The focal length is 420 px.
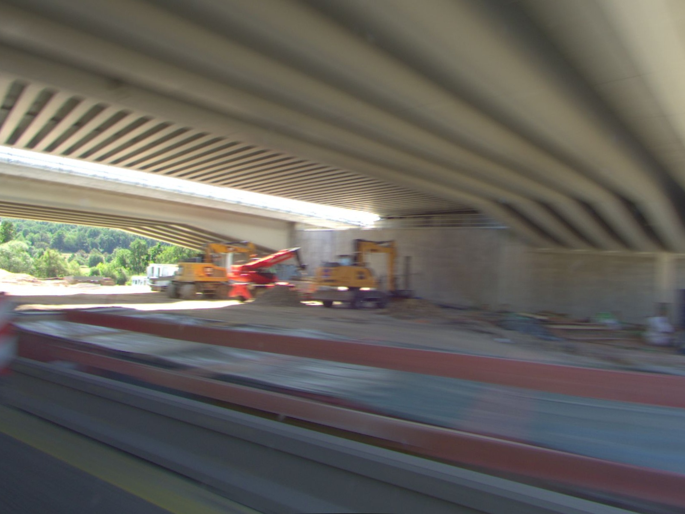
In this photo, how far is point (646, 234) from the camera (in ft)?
78.1

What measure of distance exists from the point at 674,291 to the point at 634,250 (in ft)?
9.42

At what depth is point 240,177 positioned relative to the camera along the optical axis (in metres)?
24.0

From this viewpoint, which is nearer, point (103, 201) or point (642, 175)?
point (642, 175)

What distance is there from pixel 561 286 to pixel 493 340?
14870 millimetres

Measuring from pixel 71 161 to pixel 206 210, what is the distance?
9699mm

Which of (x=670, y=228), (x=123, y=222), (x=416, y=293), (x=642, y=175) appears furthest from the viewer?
(x=123, y=222)

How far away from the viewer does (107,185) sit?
27.0 m

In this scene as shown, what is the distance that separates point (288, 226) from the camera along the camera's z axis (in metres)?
38.5

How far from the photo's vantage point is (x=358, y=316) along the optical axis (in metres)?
19.6

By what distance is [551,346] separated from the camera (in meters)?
15.5

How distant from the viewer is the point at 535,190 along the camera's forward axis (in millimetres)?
16023

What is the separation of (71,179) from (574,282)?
31.4 metres

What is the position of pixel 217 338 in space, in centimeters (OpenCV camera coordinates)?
(-234, 147, 784)

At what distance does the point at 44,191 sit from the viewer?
25995mm

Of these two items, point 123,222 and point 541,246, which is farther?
point 123,222

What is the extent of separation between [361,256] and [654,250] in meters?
16.8

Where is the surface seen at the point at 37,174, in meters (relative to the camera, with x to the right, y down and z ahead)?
(-17.64, -4.60, 24.47)

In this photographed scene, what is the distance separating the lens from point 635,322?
24313 millimetres

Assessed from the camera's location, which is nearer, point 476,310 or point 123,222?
point 476,310

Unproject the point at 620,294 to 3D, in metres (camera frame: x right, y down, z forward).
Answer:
(16.45, 2.13, 24.76)

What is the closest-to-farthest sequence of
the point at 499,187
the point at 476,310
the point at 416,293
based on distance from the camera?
the point at 499,187 < the point at 476,310 < the point at 416,293

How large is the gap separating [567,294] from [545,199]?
36.4 ft
